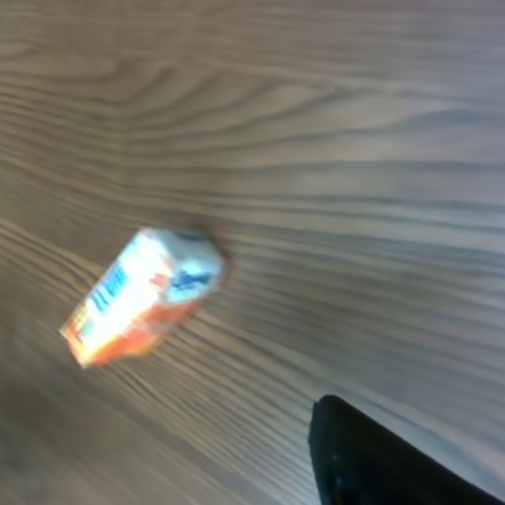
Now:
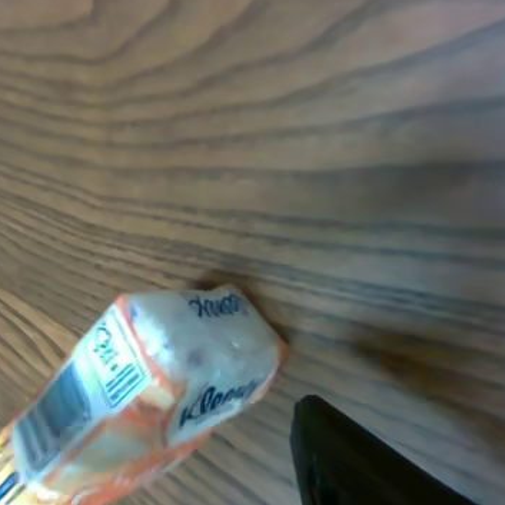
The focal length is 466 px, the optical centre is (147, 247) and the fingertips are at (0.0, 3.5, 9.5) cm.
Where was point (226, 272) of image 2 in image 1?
[195, 224]
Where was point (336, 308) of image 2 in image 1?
[255, 240]
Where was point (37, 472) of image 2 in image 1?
[103, 317]
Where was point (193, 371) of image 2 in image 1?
[175, 261]
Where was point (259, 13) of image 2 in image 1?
[211, 83]
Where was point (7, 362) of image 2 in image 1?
[64, 292]
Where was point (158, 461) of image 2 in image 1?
[160, 312]
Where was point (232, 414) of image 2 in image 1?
[201, 294]
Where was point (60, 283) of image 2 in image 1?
[99, 240]
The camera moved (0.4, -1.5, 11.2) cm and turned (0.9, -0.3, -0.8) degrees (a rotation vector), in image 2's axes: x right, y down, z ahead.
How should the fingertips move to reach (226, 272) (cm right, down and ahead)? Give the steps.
Match in image 1: (195, 224)
Lens distortion: small
With the camera's turn undone = (195, 224) rotated by (-0.9, 0.3, 0.8) degrees = (198, 232)
Shift in y = 232 - 272 = -40 px
Pixels from centre = 232 - 247 = -15 px
Depth = (focal length * move down - pixels from centre * move ahead) / shift = (466 * (-1.5) - (-15) * 11.2) / (-40) = (-699 - (-168)) / (-40) = -531 / (-40) = 13.3 cm
Right of the camera = (x - centre x) * depth / focal length = (226 - 147) * 13.3 / 466 = 2.3 cm
Down from the camera = (y - centre y) * depth / focal length = (272 - 247) * 13.3 / 466 = 0.7 cm
From the fingertips = (right, down, depth) - fingertips = (2.3, 0.7, 13.3) - (0.0, 3.5, 9.5) = (2.3, -2.8, 3.8) cm
Would the fingertips close on that exact spot? no
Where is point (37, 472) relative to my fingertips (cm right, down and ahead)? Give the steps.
Match in image 1: (103, 317)
Lens distortion: small
With the camera's turn undone = (103, 317) rotated by (-0.9, 0.3, 0.8) degrees = (104, 324)
Shift in y = 324 - 472 = -148 px
Pixels from centre = 324 - 247 = 77 px
Depth = (focal length * move down - pixels from centre * move ahead) / shift = (466 * (-1.5) - 77 * 11.2) / (-148) = (-699 - 862.4) / (-148) = -1561.4 / (-148) = 10.6 cm
Right of the camera = (x - centre x) * depth / focal length = (37 - 147) * 10.6 / 466 = -2.5 cm
Down from the camera = (y - centre y) * depth / focal length = (472 - 247) * 10.6 / 466 = 5.1 cm
From the fingertips = (right, down, depth) - fingertips = (-2.5, 5.1, 10.6) - (0.0, 3.5, 9.5) = (-2.5, 1.6, 1.1) cm
Would the fingertips close on that exact spot? no
